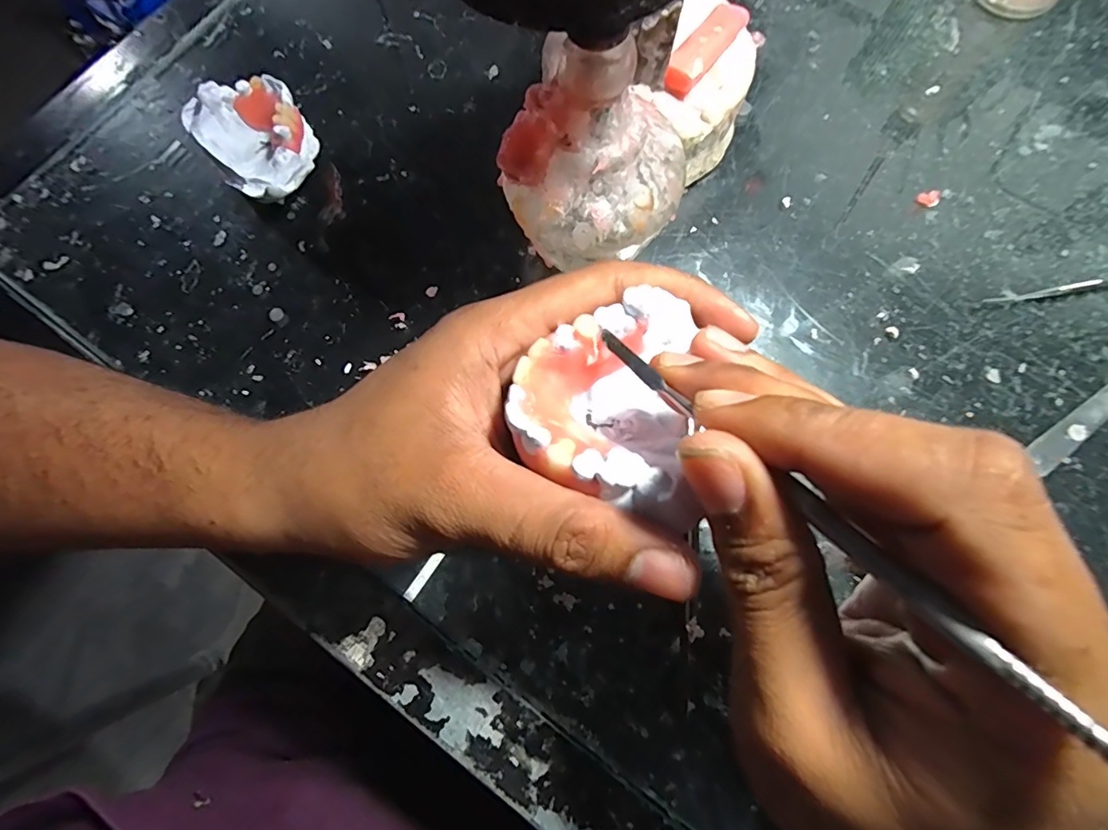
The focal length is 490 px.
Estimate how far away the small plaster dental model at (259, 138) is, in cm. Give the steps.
Opposite edges: (205, 81), (293, 192)
Actual span: about 7.1 cm
Span in pixels = sqrt((293 - 205)^2 + (192 - 81)^2) = 142 px
Distance from the camera = focal length * actual span / span in pixels = 490 * 7.1 / 142 = 24.5 cm
